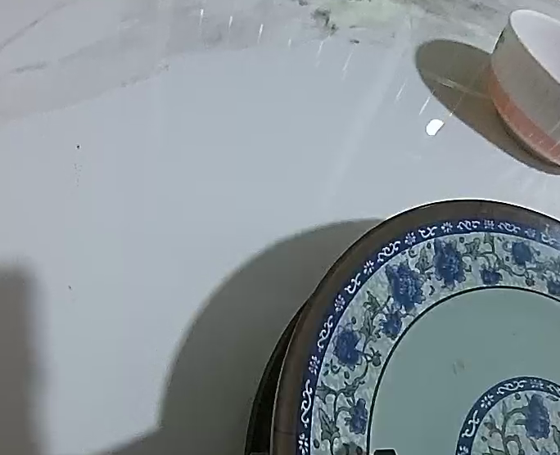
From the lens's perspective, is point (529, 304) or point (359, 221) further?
point (359, 221)

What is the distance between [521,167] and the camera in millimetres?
277

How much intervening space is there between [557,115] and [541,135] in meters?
0.019

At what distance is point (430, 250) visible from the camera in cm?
16.1

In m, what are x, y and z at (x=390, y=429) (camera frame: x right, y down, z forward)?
(0.031, 0.056, 0.130)

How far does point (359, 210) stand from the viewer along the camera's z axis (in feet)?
0.732

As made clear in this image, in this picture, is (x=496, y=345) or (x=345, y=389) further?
(x=496, y=345)

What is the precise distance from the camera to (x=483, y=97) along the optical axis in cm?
31.3

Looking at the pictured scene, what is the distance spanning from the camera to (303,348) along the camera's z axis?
0.125 metres

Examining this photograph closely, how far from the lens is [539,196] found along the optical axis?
0.874ft

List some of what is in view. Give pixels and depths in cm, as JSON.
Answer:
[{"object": "round blue-flowered china plate", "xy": [500, 403], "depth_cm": 14.7}, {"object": "white marble table", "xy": [41, 175], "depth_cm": 20.0}]

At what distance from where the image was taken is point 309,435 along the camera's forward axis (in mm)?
114

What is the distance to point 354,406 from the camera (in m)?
0.128

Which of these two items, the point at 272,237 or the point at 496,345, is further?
the point at 272,237

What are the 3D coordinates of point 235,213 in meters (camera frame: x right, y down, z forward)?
(-0.018, -0.006, 0.207)

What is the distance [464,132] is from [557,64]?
0.108 m

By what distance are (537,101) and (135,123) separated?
0.206 meters

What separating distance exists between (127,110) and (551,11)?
49.8 cm
